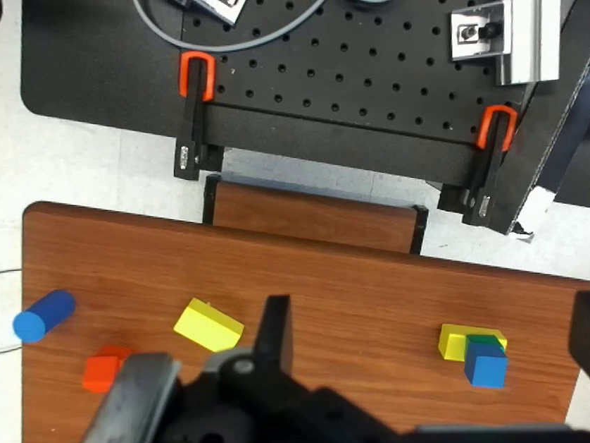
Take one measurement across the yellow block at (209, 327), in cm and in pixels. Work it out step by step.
Real size ~ 3.7 cm
Edge pixels: (199, 345), (219, 311)
Size in pixels = sqrt((219 - 199)**2 + (345 - 311)**2) = 39 px
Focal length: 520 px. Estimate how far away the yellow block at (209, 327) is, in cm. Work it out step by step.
Depth = focal length * real size / size in pixels = 520 * 3.7 / 39 = 49.3 cm
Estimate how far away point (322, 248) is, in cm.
51.9
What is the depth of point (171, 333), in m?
0.545
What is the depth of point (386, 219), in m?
1.165
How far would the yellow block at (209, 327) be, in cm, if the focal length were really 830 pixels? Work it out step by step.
Depth = focal length * real size / size in pixels = 830 * 3.7 / 39 = 78.7 cm
